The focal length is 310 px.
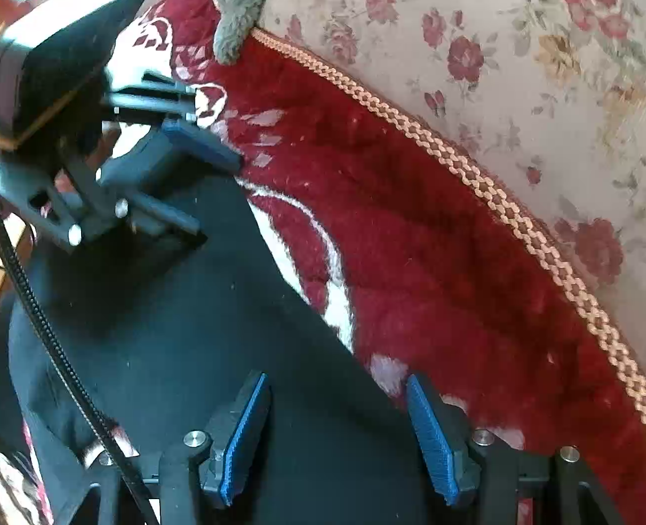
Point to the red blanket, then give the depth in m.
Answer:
(431, 245), 0.132 m

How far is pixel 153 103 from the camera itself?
15.7cm

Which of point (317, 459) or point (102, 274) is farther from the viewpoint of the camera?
point (102, 274)

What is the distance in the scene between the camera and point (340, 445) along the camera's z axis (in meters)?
0.10

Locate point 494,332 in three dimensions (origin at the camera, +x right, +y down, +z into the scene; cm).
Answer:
(7.0, 2.7, 10.8)

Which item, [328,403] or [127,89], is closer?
[328,403]

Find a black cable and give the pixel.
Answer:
[32, 306]

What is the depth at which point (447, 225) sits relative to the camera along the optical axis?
129 millimetres

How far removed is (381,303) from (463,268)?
1.54 inches

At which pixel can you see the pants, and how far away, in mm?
[182, 326], 144 mm

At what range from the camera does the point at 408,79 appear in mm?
128

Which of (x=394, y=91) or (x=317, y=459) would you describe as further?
(x=394, y=91)

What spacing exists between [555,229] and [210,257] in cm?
16.7

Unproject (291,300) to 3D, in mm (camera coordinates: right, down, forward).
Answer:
(-15, 18, 143)

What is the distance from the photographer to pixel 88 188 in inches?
4.85

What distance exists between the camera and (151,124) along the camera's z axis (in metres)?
0.17

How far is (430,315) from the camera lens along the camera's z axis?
0.400 ft

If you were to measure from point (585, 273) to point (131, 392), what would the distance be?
21.0cm

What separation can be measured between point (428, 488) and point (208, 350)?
0.11 metres

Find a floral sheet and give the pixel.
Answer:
[581,70]

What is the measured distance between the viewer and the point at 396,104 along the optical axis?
14.3cm
